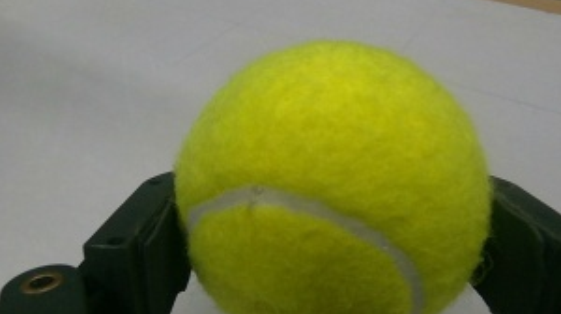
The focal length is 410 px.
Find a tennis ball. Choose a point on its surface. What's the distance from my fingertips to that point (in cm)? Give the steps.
Where the fingertips would meet: at (323, 210), depth ≈ 11.2 cm
Tennis ball: at (333, 193), depth ≈ 5.7 cm
Ahead = object depth − fingertip depth = 5.7 − 11.2 = -5.5 cm
Right of the fingertips ≈ -0.3 cm
Down from the fingertips ≈ -0.6 cm
Straight-line distance = √(ahead² + right² + down²) = √((-5.5)² + (-0.3)² + (-0.6)²) = 5.5 cm
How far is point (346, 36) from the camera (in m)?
0.291
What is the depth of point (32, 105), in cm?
22.8
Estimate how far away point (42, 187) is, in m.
0.184
